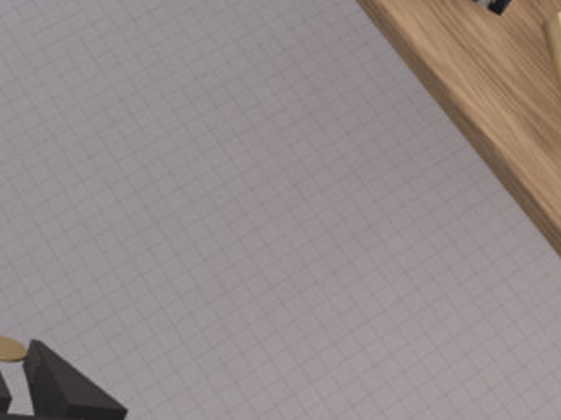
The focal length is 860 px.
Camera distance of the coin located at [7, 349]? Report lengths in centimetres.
42cm from the camera.
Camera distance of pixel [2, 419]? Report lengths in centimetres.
34cm from the camera.
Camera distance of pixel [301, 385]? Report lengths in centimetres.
143cm from the camera.
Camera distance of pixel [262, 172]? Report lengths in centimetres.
158cm from the camera.
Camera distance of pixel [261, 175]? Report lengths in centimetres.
158cm from the camera.
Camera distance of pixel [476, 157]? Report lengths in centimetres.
160cm from the camera.
